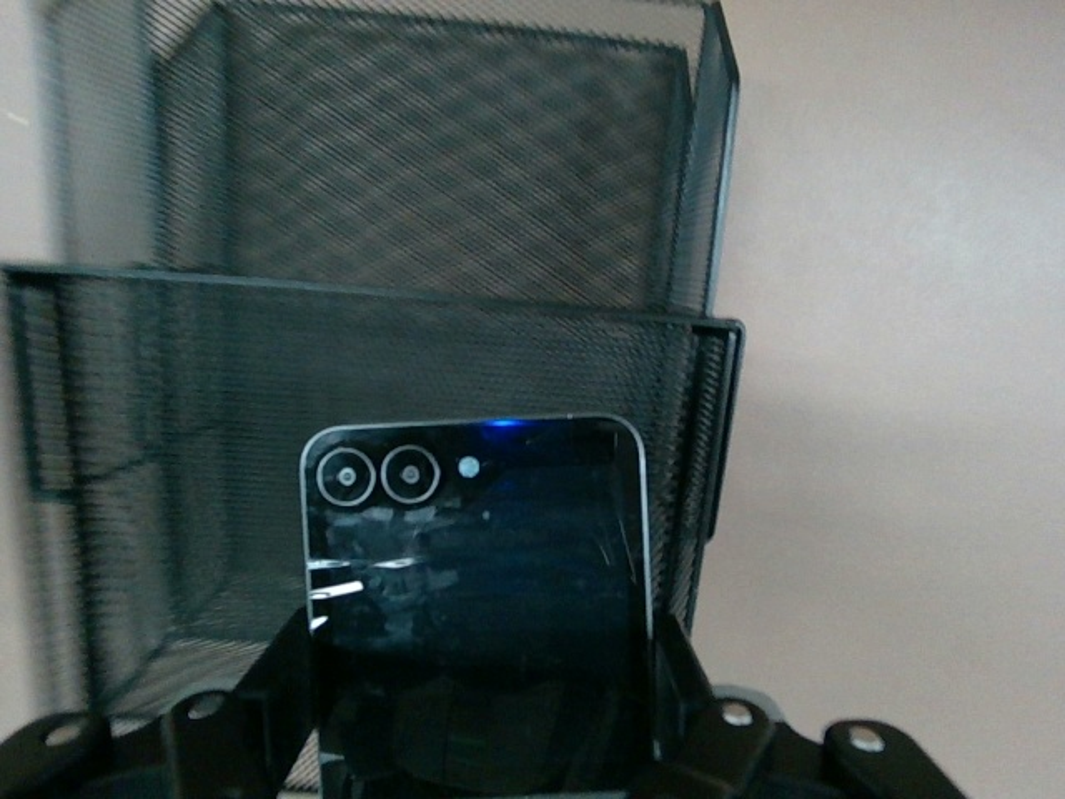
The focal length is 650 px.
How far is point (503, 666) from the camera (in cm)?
14.6
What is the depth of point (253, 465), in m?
0.37
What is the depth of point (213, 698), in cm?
11.3
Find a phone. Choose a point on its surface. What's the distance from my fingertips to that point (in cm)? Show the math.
Where the fingertips would meet: pixel (494, 636), depth ≈ 16.4 cm
Phone: pixel (478, 558), depth ≈ 14.7 cm
Ahead = object depth - fingertip depth = 14.7 - 16.4 = -1.7 cm
Right of the fingertips ≈ -0.2 cm
Down from the fingertips ≈ -2.4 cm
Straight-line distance = √(ahead² + right² + down²) = √((-1.7)² + (-0.2)² + (-2.4)²) = 2.9 cm
